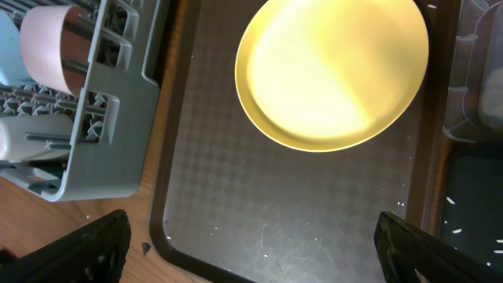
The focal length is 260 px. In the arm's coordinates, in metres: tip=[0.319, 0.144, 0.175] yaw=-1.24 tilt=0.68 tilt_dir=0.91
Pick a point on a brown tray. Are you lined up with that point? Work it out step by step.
Brown tray: pixel (266, 208)
Where the gripper would land if it went straight down: (322, 194)
Offset right in the image ≈ -0.062 m
Offset up in the image ≈ -0.017 m
Image right, in the arm's axes = (cos(yaw), sin(yaw)) = (cos(-1.24), sin(-1.24)) = (0.325, -0.946)
Image up, in the arm's axes = (-sin(yaw), cos(yaw)) = (0.946, 0.325)
Move = offset right × image right + offset up × image up = -0.062 × (0.325, -0.946) + (-0.017) × (0.946, 0.325) = (-0.036, 0.053) m
New position = tip + move = (0.319, 0.144) + (-0.036, 0.053) = (0.283, 0.197) m
Distance to move = √((-0.036)² + 0.053²) = 0.064 m
Lined up (within 0.02 m)? 0.064 ≥ 0.02, so no
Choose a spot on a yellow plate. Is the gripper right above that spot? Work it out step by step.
Yellow plate: pixel (332, 58)
Where the gripper would land if it went straight down: (322, 194)
Offset right in the image ≈ 0.016 m
Offset up in the image ≈ 0.142 m
Image right, in the arm's axes = (cos(yaw), sin(yaw)) = (cos(-1.24), sin(-1.24)) = (0.325, -0.946)
Image up, in the arm's axes = (-sin(yaw), cos(yaw)) = (0.946, 0.325)
Move = offset right × image right + offset up × image up = 0.016 × (0.325, -0.946) + 0.142 × (0.946, 0.325) = (0.140, 0.031) m
New position = tip + move = (0.319, 0.144) + (0.140, 0.031) = (0.459, 0.175) m
Distance to move = √(0.140² + 0.031²) = 0.143 m
Lined up (within 0.02 m)? 0.143 ≥ 0.02, so no
